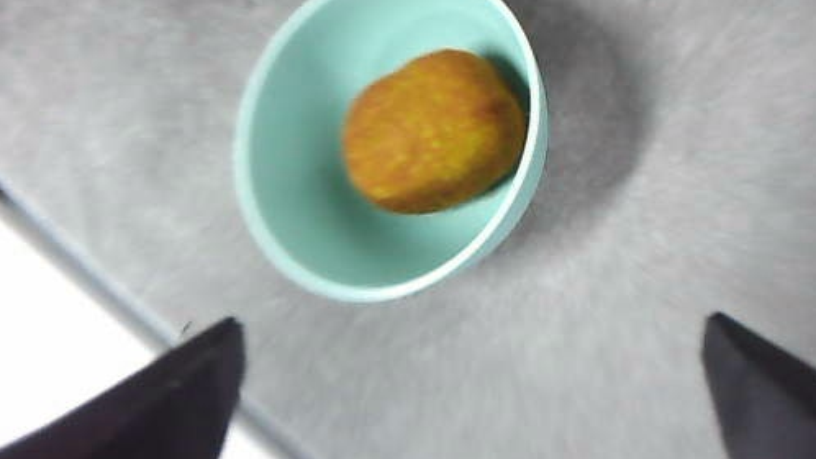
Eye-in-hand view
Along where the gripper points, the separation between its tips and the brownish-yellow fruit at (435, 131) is 0.143 metres.
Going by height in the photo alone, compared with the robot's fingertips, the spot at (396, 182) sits higher.
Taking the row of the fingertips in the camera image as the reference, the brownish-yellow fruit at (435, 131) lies above it.
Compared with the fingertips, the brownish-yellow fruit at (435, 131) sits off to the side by 0.014 metres to the left.
